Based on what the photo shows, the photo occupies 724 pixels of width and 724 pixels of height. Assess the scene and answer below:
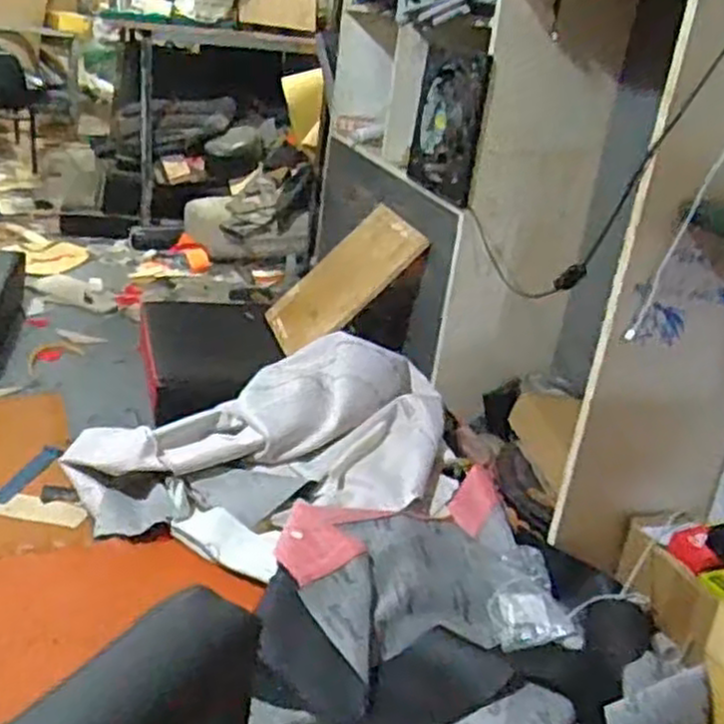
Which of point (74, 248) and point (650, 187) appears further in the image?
point (74, 248)

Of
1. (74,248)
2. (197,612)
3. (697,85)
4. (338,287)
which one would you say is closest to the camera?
(197,612)

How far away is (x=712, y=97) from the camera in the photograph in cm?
101.0

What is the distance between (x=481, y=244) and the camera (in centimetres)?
158.0

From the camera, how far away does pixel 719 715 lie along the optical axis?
40.19 inches

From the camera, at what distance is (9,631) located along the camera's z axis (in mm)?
1105

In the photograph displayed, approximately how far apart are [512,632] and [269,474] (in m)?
0.48

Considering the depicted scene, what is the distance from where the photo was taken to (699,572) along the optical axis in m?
1.24

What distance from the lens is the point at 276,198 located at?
8.511 ft

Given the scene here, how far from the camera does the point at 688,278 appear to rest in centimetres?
113.2

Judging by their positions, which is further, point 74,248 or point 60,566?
point 74,248

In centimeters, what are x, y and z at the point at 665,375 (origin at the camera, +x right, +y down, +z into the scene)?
(46.3, 1.9, 121.6)

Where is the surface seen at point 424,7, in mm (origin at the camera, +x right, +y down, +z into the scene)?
(127, -721, 1548)

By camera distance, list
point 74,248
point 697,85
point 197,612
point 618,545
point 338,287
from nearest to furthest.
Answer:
point 197,612 → point 697,85 → point 618,545 → point 338,287 → point 74,248

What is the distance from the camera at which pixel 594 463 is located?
4.167ft

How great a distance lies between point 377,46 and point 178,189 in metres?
0.88

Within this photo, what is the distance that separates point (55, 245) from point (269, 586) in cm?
181.1

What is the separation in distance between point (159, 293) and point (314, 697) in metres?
1.46

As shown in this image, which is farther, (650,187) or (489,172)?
(489,172)

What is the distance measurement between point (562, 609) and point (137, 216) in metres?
2.06

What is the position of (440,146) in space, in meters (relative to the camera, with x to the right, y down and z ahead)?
(0.171, -0.475, 1.690)

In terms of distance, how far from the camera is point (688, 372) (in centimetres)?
122.4

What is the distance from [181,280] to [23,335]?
0.59 m
